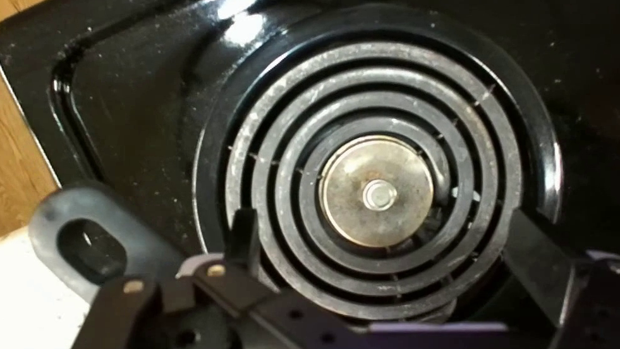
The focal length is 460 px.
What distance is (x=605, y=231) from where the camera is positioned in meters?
0.24

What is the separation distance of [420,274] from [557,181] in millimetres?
84

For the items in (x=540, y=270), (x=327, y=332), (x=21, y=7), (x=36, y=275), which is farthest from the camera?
(x=21, y=7)

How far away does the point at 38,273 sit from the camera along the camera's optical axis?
0.943 ft

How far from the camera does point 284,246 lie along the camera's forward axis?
0.758 ft

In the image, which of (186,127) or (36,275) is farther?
(36,275)

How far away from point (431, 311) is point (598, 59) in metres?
0.15

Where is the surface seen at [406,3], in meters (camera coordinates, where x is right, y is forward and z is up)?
(0.047, 0.231, 0.084)

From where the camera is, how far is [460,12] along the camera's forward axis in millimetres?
233

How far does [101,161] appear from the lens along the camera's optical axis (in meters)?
0.23

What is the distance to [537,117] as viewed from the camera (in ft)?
0.77

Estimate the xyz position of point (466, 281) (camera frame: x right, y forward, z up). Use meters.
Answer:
(0.078, 0.234, -0.054)

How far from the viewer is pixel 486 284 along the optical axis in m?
0.24

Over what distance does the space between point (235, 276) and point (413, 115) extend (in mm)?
145

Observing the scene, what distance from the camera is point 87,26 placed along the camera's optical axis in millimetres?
219

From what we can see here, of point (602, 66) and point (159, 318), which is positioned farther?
point (602, 66)

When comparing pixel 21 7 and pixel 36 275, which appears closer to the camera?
pixel 36 275

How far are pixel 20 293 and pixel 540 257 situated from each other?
297 mm

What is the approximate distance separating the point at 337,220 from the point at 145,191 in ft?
0.32

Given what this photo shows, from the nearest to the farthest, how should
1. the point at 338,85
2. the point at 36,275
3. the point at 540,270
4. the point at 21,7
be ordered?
the point at 540,270
the point at 338,85
the point at 36,275
the point at 21,7

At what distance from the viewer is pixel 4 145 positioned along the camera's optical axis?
3.717 ft

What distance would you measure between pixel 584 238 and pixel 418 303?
9.5 centimetres

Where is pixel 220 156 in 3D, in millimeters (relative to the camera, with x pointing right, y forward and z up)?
(-45, 229, 9)
